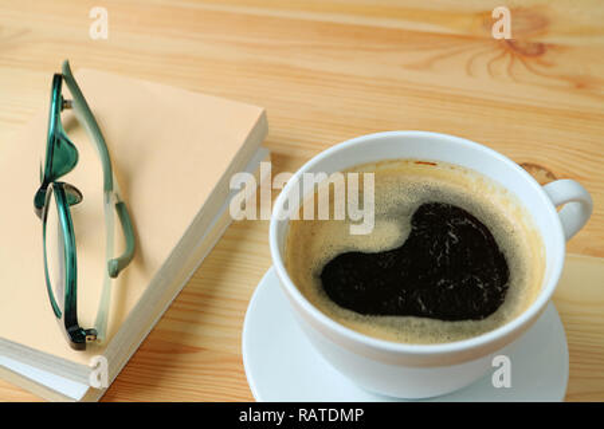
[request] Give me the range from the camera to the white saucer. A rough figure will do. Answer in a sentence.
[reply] From where the picture was taken, the white saucer is about 396 millimeters away.
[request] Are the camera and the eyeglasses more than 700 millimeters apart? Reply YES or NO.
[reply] NO
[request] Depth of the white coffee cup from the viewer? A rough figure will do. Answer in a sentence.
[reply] The white coffee cup sits 348 millimeters from the camera.
